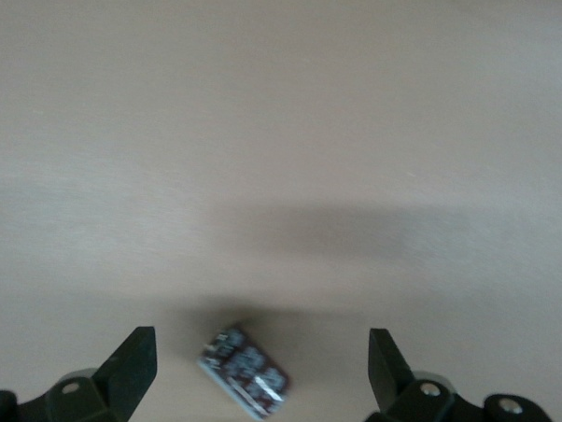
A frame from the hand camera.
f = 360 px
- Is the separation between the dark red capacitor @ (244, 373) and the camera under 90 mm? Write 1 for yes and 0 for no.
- 0
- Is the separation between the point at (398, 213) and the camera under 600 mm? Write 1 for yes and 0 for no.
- 1
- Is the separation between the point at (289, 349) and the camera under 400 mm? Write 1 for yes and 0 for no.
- 1
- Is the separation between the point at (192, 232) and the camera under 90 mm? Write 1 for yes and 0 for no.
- 0
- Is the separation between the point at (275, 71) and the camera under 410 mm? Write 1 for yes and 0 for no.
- 1
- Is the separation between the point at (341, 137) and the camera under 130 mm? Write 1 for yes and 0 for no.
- 0
